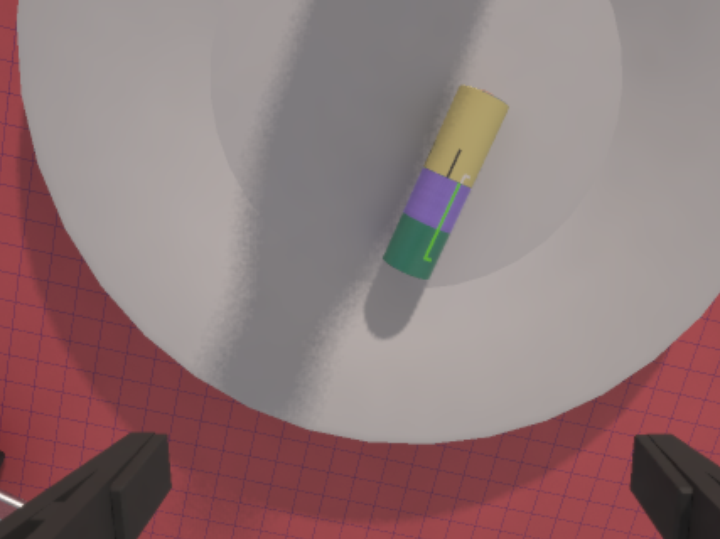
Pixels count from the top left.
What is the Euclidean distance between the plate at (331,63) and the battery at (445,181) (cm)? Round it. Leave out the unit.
6

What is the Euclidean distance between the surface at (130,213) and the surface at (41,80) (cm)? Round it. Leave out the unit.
5

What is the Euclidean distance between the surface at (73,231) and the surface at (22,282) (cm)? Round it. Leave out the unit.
5

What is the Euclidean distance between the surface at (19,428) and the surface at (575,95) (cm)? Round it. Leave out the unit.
25

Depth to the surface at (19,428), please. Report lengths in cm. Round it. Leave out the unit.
22

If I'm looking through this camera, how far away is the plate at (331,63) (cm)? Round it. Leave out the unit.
17

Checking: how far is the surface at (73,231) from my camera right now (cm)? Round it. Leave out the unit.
17

